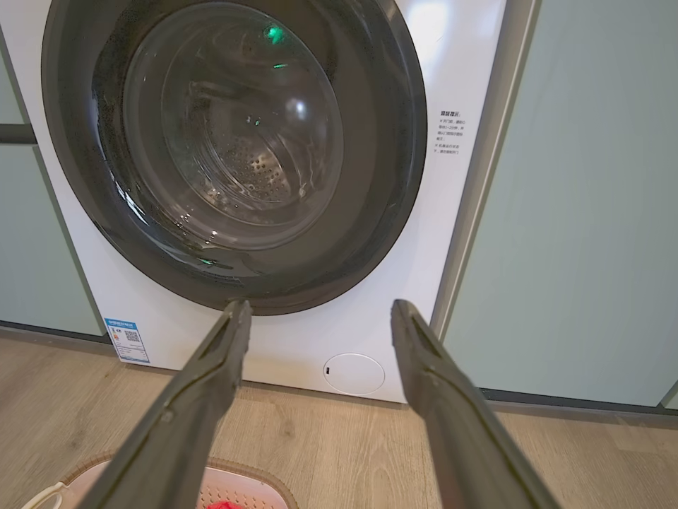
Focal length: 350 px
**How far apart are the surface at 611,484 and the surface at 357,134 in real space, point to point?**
Approximately 70.9 centimetres.

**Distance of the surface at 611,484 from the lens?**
Approximately 58.8 centimetres.

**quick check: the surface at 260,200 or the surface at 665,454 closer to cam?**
The surface at 260,200.

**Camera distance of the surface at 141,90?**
Approximately 42.8 centimetres.

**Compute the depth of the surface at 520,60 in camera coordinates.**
Approximately 39.8 centimetres.

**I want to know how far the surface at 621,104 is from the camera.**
Approximately 41.5 centimetres.

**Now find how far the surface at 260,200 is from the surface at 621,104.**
Approximately 46.7 centimetres.

